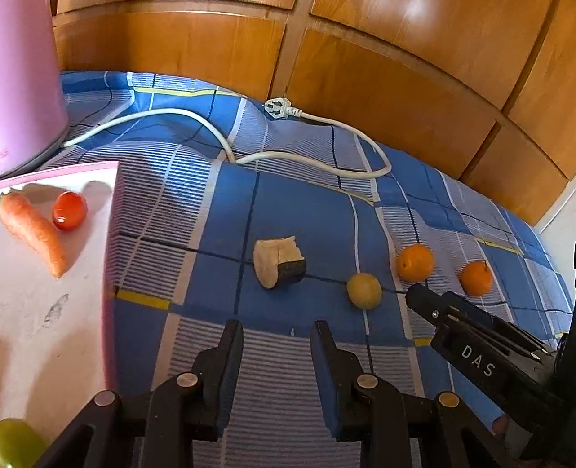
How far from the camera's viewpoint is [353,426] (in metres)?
0.060

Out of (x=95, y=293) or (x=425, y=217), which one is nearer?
(x=95, y=293)

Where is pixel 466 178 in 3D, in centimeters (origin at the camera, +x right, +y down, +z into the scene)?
(35.7, -11.8, 46.3)

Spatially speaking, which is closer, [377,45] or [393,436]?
[393,436]

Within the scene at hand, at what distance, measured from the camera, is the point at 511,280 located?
29.5 cm

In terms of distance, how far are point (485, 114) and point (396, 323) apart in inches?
16.75

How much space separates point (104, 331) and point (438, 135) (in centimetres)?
50.8

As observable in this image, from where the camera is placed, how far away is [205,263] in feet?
0.602

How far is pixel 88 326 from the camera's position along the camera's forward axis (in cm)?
12.2

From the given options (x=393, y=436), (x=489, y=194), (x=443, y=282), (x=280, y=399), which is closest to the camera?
(x=393, y=436)

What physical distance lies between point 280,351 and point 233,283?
5.5cm

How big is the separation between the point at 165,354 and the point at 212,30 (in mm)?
376

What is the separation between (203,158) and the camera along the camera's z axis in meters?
0.226

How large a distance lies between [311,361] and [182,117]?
0.313 meters

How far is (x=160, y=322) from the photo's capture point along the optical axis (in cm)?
14.4

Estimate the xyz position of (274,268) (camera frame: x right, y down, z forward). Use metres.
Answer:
(-0.008, 0.022, 0.170)

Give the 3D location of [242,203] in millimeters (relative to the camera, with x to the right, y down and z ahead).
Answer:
(-37, -25, 222)

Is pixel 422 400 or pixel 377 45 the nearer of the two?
pixel 422 400

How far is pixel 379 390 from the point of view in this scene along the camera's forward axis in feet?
0.226

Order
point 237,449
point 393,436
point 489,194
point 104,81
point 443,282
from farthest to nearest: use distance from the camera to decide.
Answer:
point 489,194 → point 104,81 → point 443,282 → point 237,449 → point 393,436

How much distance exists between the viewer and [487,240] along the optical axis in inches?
13.30

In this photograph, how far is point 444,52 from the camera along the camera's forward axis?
0.978ft

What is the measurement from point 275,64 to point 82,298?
35.7 centimetres
